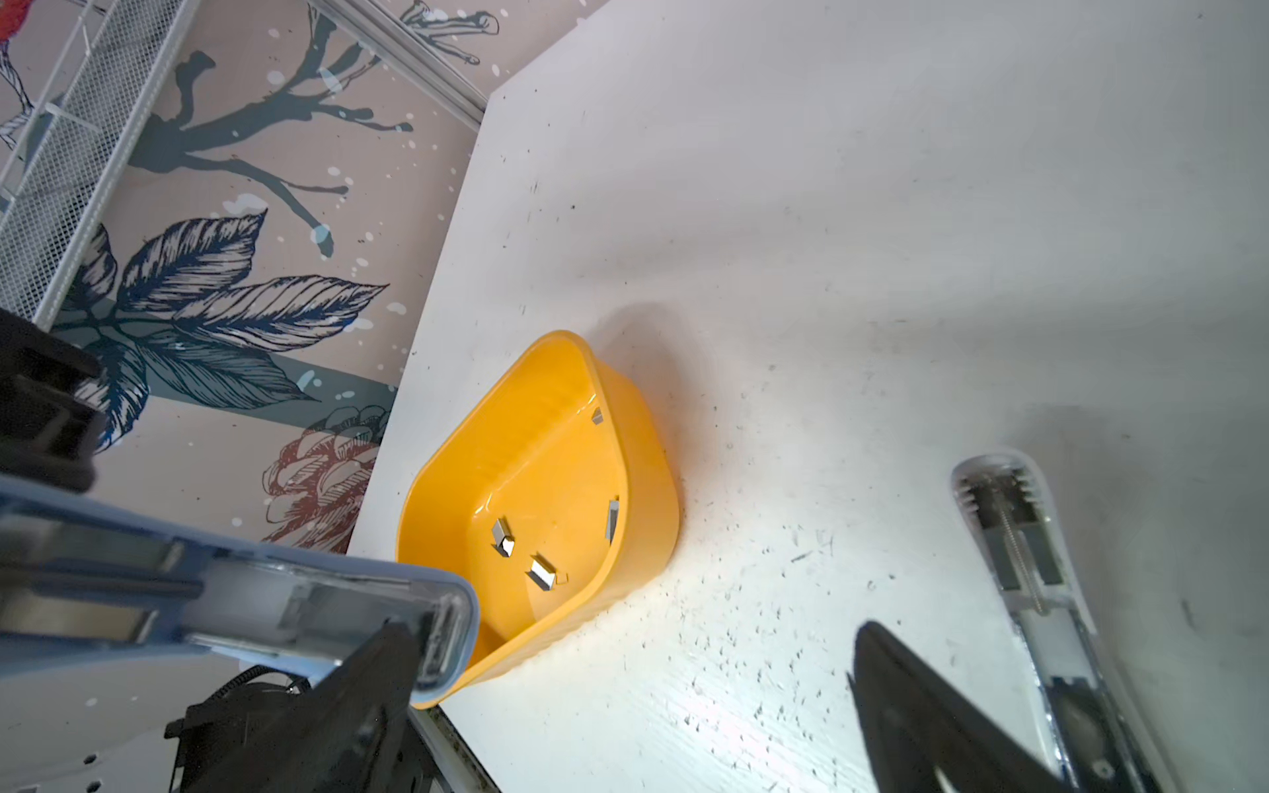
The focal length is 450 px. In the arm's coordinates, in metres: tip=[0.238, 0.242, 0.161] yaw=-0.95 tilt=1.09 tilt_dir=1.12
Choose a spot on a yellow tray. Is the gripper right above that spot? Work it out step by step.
Yellow tray: pixel (557, 450)
Where the gripper would land: (858, 623)
Offset right in the picture: about -0.202 m
Offset up in the picture: about 0.113 m
Picture right, in the arm's axes = (cos(yaw), sin(yaw)) = (cos(-0.95), sin(-0.95)) = (0.582, -0.813)
Picture up, in the arm's axes = (-sin(yaw), cos(yaw)) = (0.813, 0.582)
Move = offset right * picture right + offset up * picture up = -0.202 * (0.582, -0.813) + 0.113 * (0.813, 0.582) = (-0.026, 0.230) m
Target = tip + move = (0.238, 0.242) + (-0.026, 0.230) = (0.212, 0.472) m
Distance to move = sqrt((-0.026)^2 + 0.230^2) = 0.231 m
Lined up (within 0.02 m)? 0.231 >= 0.02, so no
